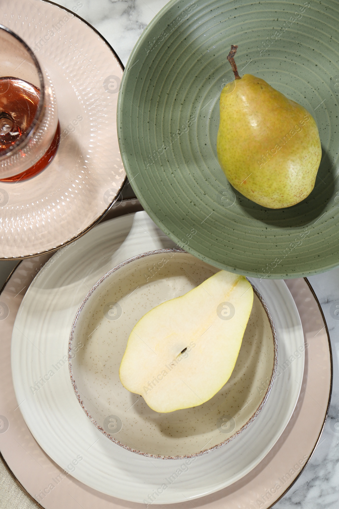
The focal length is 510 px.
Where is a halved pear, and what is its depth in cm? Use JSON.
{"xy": [188, 344], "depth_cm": 38.6}
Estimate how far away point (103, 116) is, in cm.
40.0
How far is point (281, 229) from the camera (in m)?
0.369
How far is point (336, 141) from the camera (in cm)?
36.5
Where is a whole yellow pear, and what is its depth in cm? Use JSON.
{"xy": [267, 143], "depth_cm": 33.2}
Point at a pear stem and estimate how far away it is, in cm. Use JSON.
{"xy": [232, 61], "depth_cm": 33.3}
